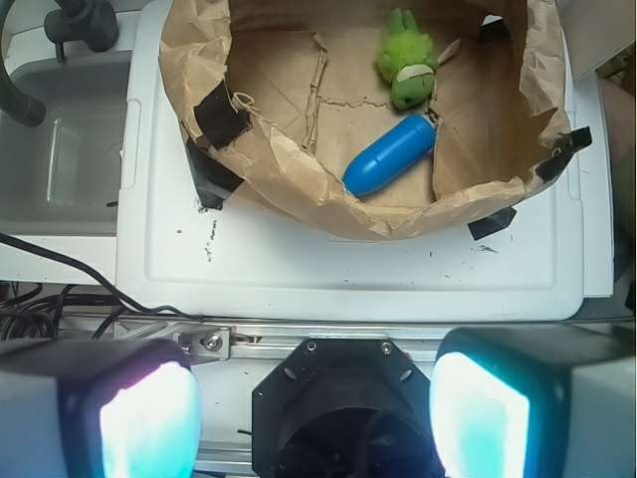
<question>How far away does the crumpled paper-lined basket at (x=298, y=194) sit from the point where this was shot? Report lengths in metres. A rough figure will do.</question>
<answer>0.16m</answer>
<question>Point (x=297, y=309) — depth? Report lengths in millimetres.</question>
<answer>280mm</answer>
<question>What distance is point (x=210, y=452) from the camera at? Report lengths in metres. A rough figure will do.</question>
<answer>0.28m</answer>
